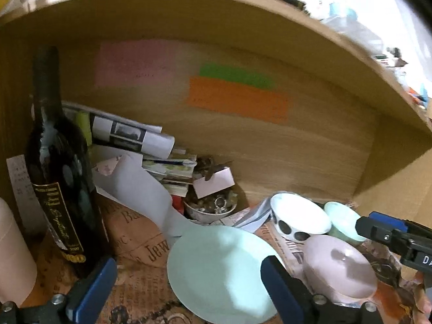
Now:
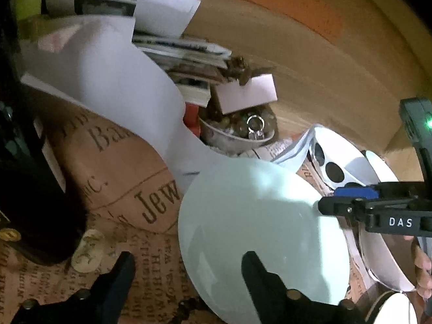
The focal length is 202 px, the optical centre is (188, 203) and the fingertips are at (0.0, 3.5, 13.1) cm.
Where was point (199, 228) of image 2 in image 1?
[179, 265]
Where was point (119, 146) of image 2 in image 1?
[137, 221]
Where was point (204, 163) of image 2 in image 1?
[185, 230]
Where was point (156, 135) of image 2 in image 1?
[155, 215]
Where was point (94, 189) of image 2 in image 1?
[124, 242]
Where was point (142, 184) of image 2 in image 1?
[149, 241]
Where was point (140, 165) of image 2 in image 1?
[148, 231]
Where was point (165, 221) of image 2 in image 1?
[161, 261]
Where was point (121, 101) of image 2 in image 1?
[137, 198]
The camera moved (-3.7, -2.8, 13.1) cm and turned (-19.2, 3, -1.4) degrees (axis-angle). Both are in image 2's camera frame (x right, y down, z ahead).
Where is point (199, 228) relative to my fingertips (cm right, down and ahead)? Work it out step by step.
In image 1: (179, 265)
Lens distortion: too large to triangulate
Depth by eye ≈ 15.4 cm
Right of the camera = (x - centre x) · depth / focal length = (199 - 188) · 15.4 / 202 = 0.8 cm
Down from the camera = (y - centre y) · depth / focal length = (228 - 203) · 15.4 / 202 = 1.9 cm
Offset = (right, down, depth) - fingertips = (0.8, 1.9, 15.4) - (0.0, 3.5, 13.1) = (0.8, -1.6, 2.3) cm
Is that point where the fingertips would close? no
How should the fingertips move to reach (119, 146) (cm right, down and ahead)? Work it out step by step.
In image 1: (137, 221)
Lens distortion: small
Corrected for the turn = (137, 221) rotated by (19.2, -3, 1.4) degrees = (124, 151)
Shift in x = 124 - 119 = 5 px, too small to triangulate
Depth by eye ≈ 12.6 cm
Right of the camera ≈ -4.7 cm
Down from the camera ≈ -3.8 cm
Offset = (right, down, depth) - fingertips = (-4.7, -3.8, 12.6) - (0.0, 3.5, 13.1) = (-4.7, -7.3, -0.5) cm
Is that point where the fingertips would close? no
